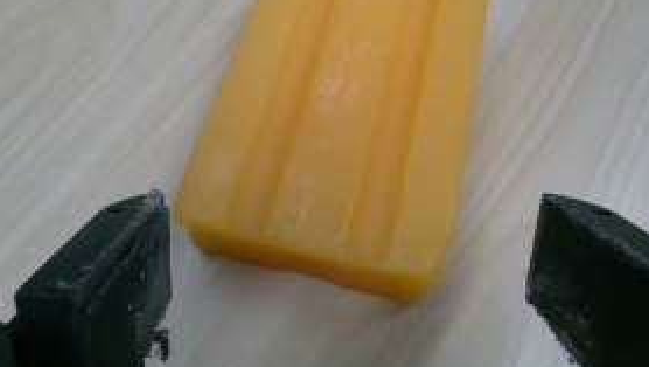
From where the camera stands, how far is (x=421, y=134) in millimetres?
137

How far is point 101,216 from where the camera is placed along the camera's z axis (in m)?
0.083

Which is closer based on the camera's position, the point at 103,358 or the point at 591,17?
the point at 103,358

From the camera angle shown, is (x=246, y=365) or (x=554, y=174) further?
(x=554, y=174)

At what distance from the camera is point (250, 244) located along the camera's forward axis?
130 mm

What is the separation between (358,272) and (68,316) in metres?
0.078

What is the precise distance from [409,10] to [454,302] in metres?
0.088

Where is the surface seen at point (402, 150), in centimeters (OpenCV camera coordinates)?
(2.1, -0.9, 13.5)

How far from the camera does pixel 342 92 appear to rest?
0.467 feet

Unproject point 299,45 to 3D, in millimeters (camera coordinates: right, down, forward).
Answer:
(-7, -40, 149)

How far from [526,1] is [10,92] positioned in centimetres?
19.5

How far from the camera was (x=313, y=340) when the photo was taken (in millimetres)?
143

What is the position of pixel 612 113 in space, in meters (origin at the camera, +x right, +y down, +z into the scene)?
(0.098, -0.024, 0.176)

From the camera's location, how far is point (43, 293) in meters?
0.062

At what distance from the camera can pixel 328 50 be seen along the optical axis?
0.485 ft

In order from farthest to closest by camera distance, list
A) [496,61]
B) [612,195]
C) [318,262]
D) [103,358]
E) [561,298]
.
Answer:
[496,61] > [612,195] > [318,262] > [561,298] > [103,358]

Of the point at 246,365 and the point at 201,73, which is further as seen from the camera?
the point at 201,73

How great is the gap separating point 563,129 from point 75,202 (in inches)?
6.41

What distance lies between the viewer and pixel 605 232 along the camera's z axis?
80 mm

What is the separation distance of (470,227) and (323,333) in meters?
0.055

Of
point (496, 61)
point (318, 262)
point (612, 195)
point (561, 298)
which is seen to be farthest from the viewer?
point (496, 61)

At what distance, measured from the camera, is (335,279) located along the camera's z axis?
14.0 cm

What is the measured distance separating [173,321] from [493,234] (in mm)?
99
